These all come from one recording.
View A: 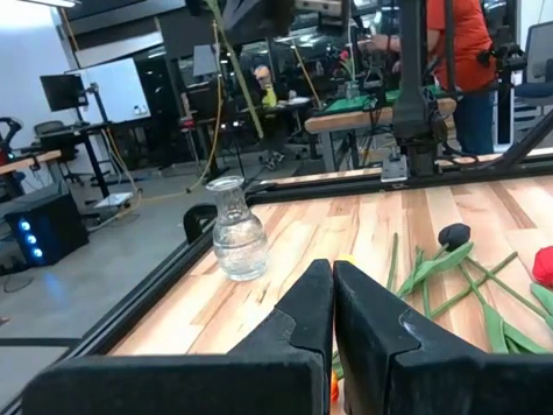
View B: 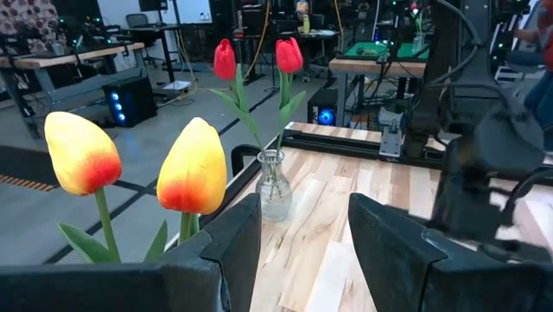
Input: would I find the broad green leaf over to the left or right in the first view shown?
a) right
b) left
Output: a
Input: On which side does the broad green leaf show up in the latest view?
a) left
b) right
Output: a
